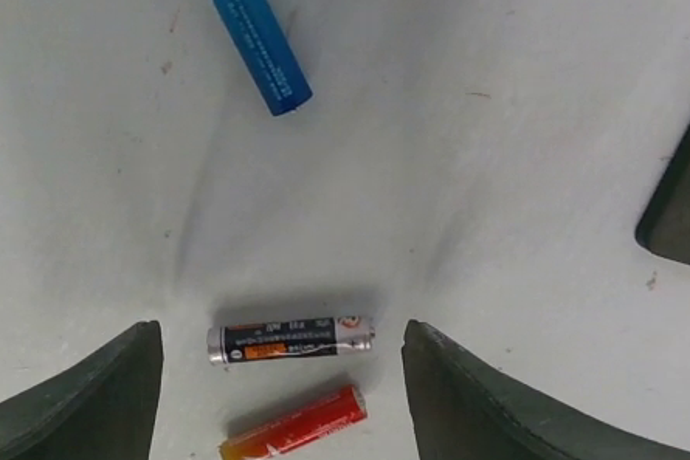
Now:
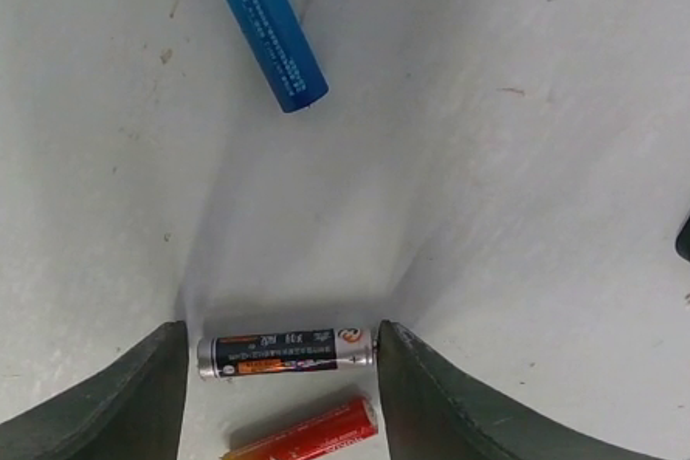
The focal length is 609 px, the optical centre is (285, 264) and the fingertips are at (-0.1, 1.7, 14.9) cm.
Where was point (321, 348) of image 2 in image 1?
[322, 334]
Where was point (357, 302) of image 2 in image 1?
[343, 292]
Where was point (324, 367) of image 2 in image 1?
[323, 353]
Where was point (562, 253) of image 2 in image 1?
[531, 244]
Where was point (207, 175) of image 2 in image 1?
[203, 175]
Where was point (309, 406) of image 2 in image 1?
[302, 393]
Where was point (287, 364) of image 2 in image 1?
[290, 349]
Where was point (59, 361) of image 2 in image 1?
[66, 353]
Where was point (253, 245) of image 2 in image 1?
[247, 239]
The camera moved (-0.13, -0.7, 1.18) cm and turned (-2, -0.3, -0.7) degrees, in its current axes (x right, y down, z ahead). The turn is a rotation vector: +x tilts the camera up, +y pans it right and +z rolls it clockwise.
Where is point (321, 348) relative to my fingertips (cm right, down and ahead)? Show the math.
In image 1: (322, 334)
Lens distortion: small
With the camera's turn undone = (322, 334) rotated by (2, 0.3, 0.7) degrees = (324, 313)
Parallax in y = 313 − 348 = -35 px
Pixels from centre = 313 − 264 = 49 px
Depth = (focal length × move down − pixels from centre × move ahead) ÷ parallax = (609 × (-0.7) − 49 × 1.18) ÷ (-35) = (-426.3 − 57.82) ÷ (-35) = -484.12 ÷ (-35) = 13.8 cm
Right of the camera = (x − centre x) × depth ÷ focal length = (321 − 285) × 13.8 ÷ 609 = 0.8 cm
Down from the camera = (y − centre y) × depth ÷ focal length = (348 − 264) × 13.8 ÷ 609 = 1.9 cm
Offset = (right, down, depth) − fingertips = (0.8, 1.9, 13.8) − (-0.1, 1.7, 14.9) = (0.9, 0.2, -1.1) cm
Between the fingers? yes
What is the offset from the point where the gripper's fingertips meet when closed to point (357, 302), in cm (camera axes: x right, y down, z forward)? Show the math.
In image 1: (343, 292)
Lens distortion: small
With the camera's turn undone = (343, 292) rotated by (2, 0.3, 0.7) degrees = (346, 271)
Parallax in y = 271 − 302 = -31 px
Pixels from centre = 271 − 264 = 7 px
Depth = (focal length × move down − pixels from centre × move ahead) ÷ parallax = (609 × (-0.7) − 7 × 1.18) ÷ (-31) = (-426.3 − 8.26) ÷ (-31) = -434.56 ÷ (-31) = 14.0 cm
Right of the camera = (x − centre x) × depth ÷ focal length = (357 − 285) × 14.0 ÷ 609 = 1.7 cm
Down from the camera = (y − centre y) × depth ÷ focal length = (302 − 264) × 14.0 ÷ 609 = 0.9 cm
Offset = (right, down, depth) − fingertips = (1.7, 0.9, 14.0) − (-0.1, 1.7, 14.9) = (1.8, -0.8, -0.9) cm
Between the fingers? maybe
